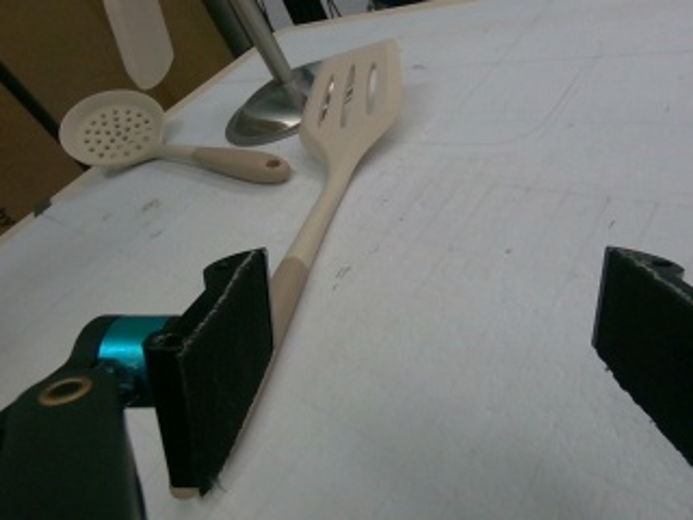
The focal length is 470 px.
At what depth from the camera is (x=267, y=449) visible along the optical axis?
18.8cm

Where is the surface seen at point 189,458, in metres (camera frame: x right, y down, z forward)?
(-0.023, 0.029, 0.072)

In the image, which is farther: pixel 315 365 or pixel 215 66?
pixel 215 66

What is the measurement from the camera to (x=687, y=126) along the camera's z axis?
0.694 feet

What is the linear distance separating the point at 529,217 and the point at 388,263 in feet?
0.232

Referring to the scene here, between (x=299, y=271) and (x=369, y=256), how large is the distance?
3.6 cm

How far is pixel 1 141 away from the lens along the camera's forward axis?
166.6 centimetres

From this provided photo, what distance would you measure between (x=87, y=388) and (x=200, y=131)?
47.1 centimetres

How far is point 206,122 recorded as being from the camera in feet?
1.679

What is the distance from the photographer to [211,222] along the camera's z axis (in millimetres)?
344

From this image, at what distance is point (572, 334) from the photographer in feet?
0.541

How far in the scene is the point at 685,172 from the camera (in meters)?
0.193

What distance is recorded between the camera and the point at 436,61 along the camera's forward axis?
0.381 meters

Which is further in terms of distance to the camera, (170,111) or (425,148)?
(170,111)

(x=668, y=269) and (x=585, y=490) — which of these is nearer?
(x=668, y=269)

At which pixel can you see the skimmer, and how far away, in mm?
[133,139], 512 mm

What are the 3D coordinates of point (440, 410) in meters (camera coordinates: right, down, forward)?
(0.034, 0.054, 0.167)

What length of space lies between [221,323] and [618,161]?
0.690ft
